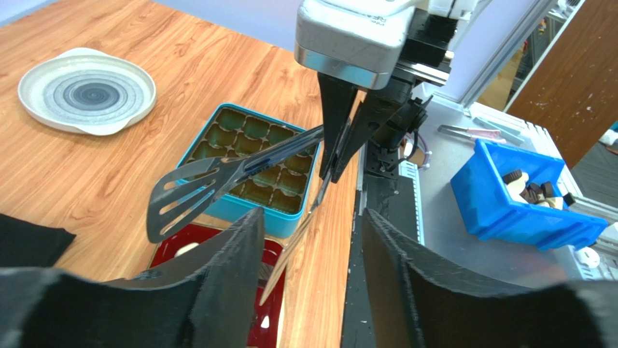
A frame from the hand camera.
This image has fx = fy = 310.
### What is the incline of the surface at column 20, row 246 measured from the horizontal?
3°

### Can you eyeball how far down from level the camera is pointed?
47°

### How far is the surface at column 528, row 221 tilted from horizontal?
88°

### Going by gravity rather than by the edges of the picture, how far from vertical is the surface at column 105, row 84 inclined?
89°

